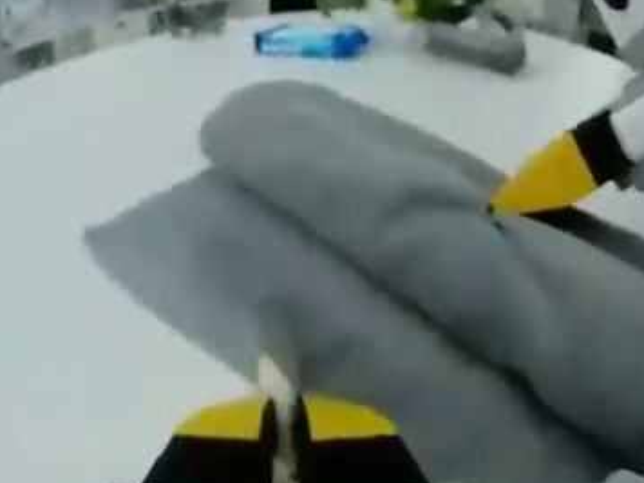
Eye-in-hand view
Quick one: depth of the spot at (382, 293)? 16.2 cm.
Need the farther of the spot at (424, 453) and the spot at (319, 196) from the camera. The spot at (319, 196).
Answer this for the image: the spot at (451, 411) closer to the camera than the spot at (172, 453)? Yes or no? No.
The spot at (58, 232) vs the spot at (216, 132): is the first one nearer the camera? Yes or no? Yes.
